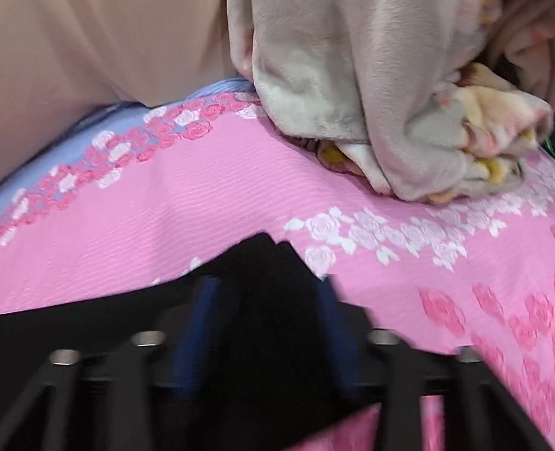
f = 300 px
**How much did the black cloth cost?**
The photo doesn't show what the black cloth cost, so I can't tell.

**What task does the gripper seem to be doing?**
Handling or folding a garment

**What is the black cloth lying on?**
The black cloth is lying on a pink sheet with a rose pattern.

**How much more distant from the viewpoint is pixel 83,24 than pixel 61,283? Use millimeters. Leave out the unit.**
43

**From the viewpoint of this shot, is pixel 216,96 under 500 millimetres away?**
Yes

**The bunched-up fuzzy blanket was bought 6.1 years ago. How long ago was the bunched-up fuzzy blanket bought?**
6.1 years ago

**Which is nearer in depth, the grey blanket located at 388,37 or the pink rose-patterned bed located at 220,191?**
grey blanket

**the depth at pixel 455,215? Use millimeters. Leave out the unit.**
244

